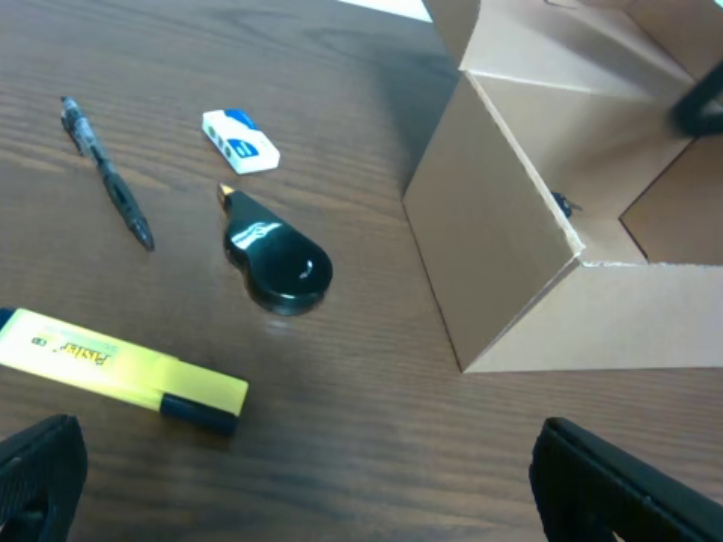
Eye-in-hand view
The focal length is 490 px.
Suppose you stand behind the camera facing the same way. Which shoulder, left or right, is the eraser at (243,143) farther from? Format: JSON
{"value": "right"}
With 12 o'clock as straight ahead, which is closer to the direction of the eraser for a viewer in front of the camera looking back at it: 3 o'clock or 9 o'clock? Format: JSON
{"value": "3 o'clock"}
